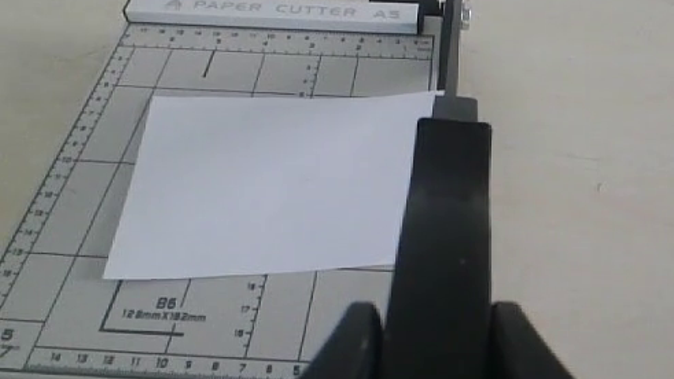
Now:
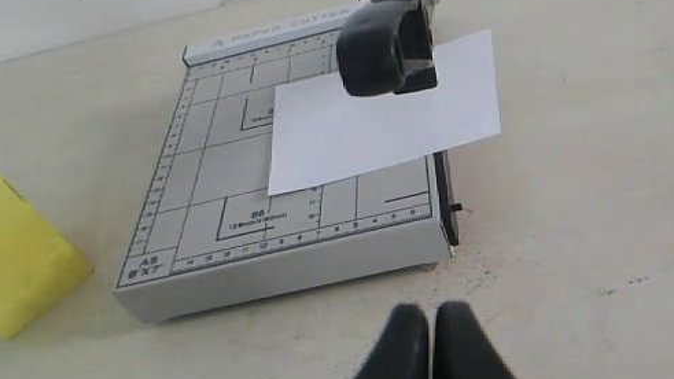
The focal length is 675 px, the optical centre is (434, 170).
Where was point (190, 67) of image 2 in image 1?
[130, 24]
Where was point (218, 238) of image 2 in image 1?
[103, 327]
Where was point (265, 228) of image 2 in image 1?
[171, 333]
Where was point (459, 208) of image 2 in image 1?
hidden
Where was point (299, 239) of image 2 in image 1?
[214, 369]
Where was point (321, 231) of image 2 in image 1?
[247, 365]
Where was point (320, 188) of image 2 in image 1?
[260, 287]
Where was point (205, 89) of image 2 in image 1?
[142, 66]
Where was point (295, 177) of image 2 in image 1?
[231, 258]
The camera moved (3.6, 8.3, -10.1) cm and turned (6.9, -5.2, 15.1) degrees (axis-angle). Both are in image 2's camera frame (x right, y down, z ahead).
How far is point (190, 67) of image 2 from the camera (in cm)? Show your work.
Match in image 1: (130, 24)
Lens distortion: small
Without the rotation = (130, 24) rotated by (-6.9, 5.2, -15.1) degrees = (188, 182)
Disparity in y = 182 − 67 = 115 px
Pixels from centre = 182 − 170 = 12 px
Depth = (focal length × move down − pixels from centre × move ahead) / disparity = (675 × 8.3 − 12 × (-10.1)) / 115 = (5602.5 − (-121.2)) / 115 = 5723.7 / 115 = 49.8 cm
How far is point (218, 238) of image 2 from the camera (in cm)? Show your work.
Match in image 1: (103, 327)
Lens distortion: small
Without the rotation = (103, 327) rotated by (-6.9, 5.2, -15.1) degrees = (225, 482)
Disparity in y = 482 − 238 = 244 px
Pixels from centre = 482 − 170 = 312 px
Depth = (focal length × move down − pixels from centre × move ahead) / disparity = (675 × 8.3 − 312 × (-10.1)) / 244 = (5602.5 − (-3151.2)) / 244 = 8753.7 / 244 = 35.9 cm
